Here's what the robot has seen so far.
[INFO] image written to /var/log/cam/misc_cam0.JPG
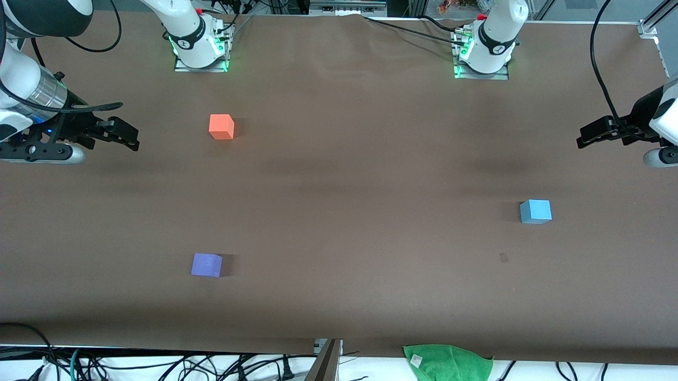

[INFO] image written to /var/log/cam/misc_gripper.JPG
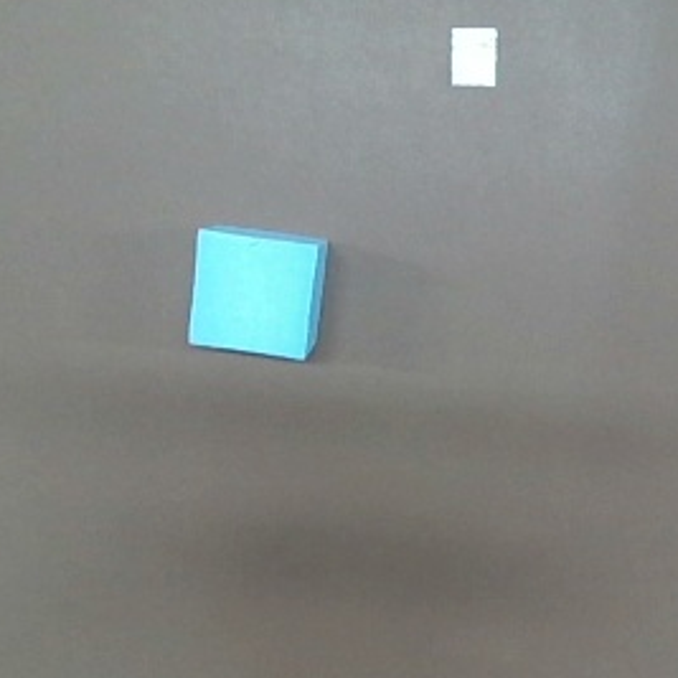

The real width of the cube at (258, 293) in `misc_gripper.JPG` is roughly 0.068 m.
